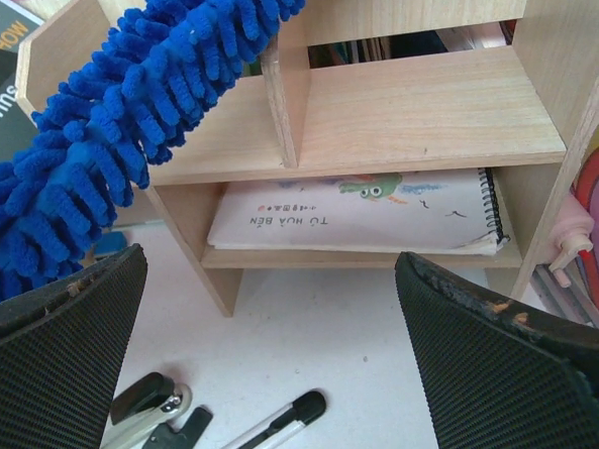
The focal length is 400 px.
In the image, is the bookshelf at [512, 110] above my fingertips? Yes.
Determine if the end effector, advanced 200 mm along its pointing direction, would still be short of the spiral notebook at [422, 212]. no
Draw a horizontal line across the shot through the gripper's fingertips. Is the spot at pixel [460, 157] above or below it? In the shot, the spot at pixel [460, 157] is above the gripper's fingertips.
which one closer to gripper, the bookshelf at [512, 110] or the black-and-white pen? I'd say the bookshelf.
